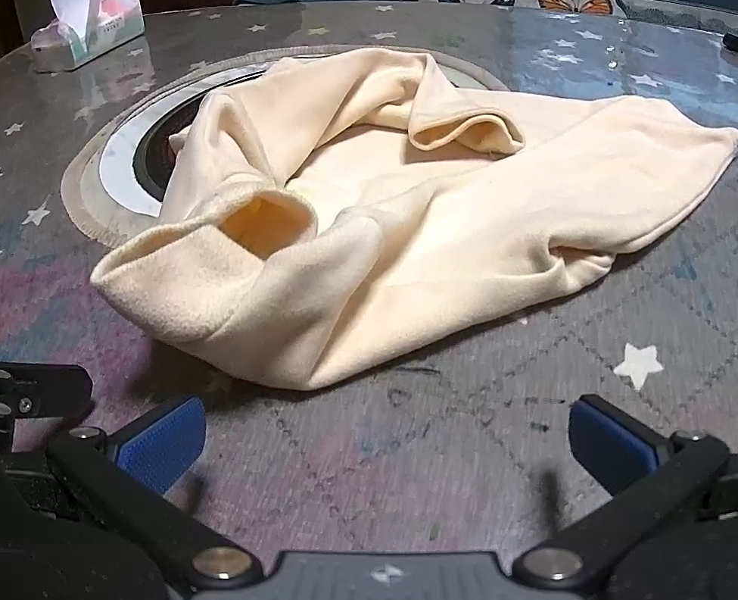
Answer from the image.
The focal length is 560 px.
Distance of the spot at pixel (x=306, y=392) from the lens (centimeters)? Estimated at 20.0 cm.
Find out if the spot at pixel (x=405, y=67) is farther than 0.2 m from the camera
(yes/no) Yes.
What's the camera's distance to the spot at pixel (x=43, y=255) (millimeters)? Maybe 275 mm.
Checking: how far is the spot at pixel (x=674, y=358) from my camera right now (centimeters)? The depth is 19.5 cm.
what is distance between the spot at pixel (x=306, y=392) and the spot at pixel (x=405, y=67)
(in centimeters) Roughly 24.4 cm.
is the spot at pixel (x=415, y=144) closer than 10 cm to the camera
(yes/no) No.
